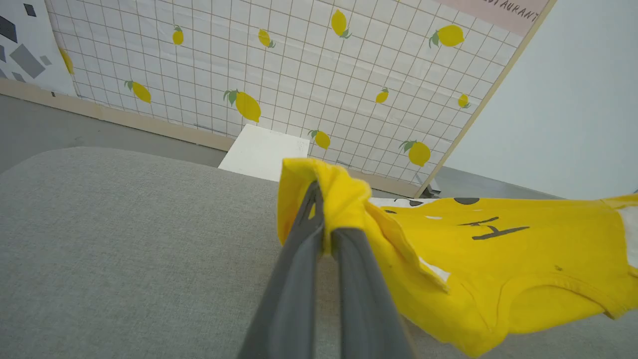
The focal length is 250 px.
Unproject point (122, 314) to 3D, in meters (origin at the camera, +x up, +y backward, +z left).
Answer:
(-0.107, -0.171, 0.144)

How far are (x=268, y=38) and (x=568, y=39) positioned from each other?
0.93 m

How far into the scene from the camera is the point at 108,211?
0.23m

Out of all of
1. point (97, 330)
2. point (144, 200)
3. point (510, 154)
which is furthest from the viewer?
point (510, 154)

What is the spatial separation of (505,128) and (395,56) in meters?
0.63

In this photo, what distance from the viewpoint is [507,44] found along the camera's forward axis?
23.60 inches

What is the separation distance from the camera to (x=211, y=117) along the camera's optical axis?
781 mm

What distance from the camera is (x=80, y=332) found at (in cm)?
15.6

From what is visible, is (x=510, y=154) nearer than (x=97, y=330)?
No

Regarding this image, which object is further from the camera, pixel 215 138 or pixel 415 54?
pixel 215 138

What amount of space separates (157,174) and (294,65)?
0.49 meters

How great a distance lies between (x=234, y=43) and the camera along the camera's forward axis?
0.64m

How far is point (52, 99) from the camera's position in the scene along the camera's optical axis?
76.4 cm

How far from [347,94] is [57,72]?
0.89m

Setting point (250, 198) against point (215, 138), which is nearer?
point (250, 198)

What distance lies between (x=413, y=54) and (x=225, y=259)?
2.147ft

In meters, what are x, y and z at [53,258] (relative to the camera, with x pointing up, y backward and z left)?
(-0.073, -0.188, 0.219)

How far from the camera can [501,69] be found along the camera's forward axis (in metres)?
0.64

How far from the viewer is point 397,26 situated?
0.59m

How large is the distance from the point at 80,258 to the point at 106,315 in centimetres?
6.0

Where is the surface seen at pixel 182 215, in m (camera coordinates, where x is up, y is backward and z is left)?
(-0.047, -0.249, 0.141)

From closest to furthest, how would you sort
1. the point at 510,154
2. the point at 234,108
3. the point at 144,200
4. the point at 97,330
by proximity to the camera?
the point at 97,330 → the point at 144,200 → the point at 234,108 → the point at 510,154

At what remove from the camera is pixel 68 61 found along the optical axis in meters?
0.68
